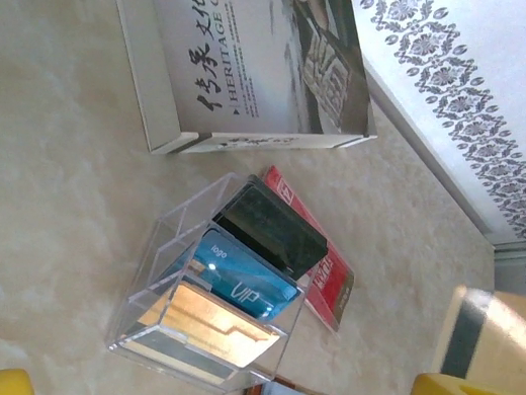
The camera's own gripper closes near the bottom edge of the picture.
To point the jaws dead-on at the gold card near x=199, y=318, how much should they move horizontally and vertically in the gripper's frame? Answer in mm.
left: 13 mm; down: 74 mm
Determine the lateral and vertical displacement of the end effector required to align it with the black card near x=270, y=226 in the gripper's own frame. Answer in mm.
right: 32 mm; down: 30 mm
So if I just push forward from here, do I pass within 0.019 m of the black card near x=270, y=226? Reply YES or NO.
NO
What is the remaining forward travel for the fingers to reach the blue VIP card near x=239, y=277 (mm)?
approximately 152 mm
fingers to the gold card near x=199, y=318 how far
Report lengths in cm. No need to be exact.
approximately 15 cm
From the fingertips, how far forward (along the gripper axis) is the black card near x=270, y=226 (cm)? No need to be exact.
approximately 17 cm
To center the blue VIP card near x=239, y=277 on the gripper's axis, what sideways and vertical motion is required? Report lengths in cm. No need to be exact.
right: 1 cm; down: 6 cm
